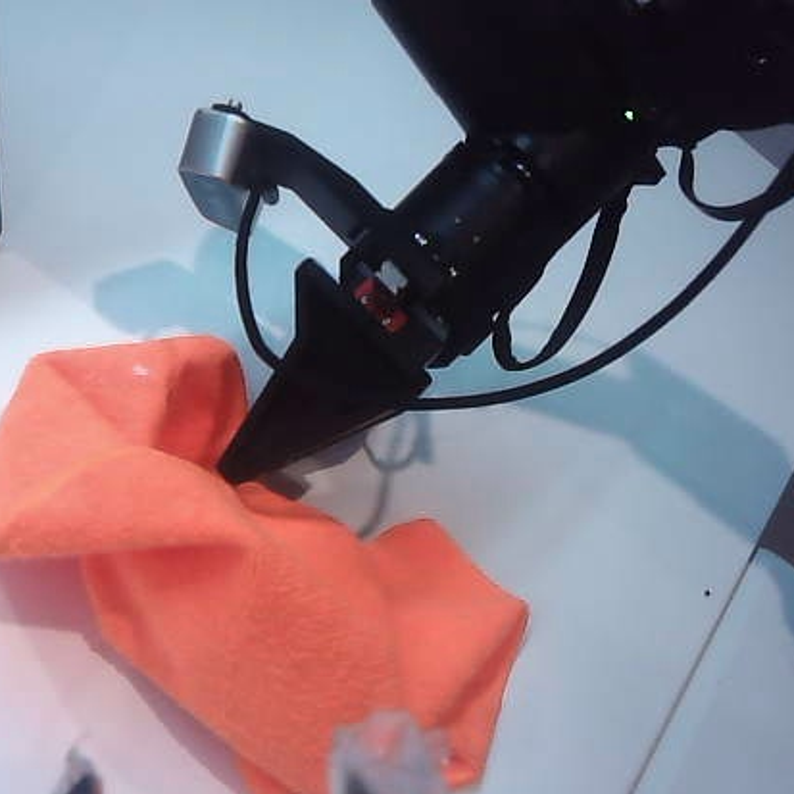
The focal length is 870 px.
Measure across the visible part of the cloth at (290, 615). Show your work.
Real size ≈ 21.9 cm
Opposite edges: (25, 372), (473, 782)
Size in the image = √((473 - 25)² + (782 - 372)²) = 607 px
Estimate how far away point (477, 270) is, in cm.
30.0
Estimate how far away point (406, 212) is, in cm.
30.6
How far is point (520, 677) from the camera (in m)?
0.377
